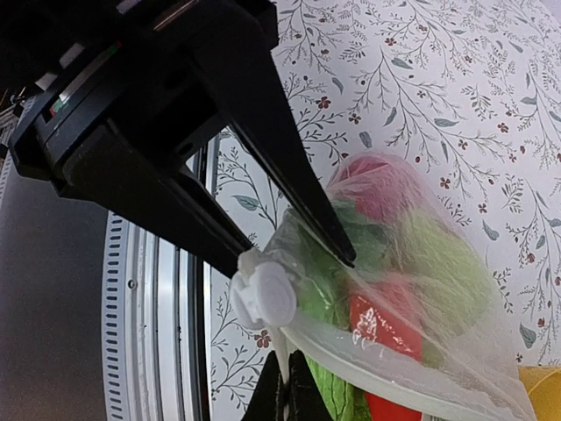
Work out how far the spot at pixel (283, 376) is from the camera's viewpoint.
In this image, the depth of the spot at pixel (283, 376) is roughly 0.077 m.

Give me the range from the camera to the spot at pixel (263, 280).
The scene depth at the spot at pixel (263, 280) is 0.067 m.

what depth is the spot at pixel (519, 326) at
In this image, the depth of the spot at pixel (519, 326) is roughly 0.239 m.

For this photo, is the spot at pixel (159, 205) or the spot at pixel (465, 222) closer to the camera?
Weighing the spot at pixel (159, 205) against the spot at pixel (465, 222) for camera distance, the nearer is the spot at pixel (159, 205).

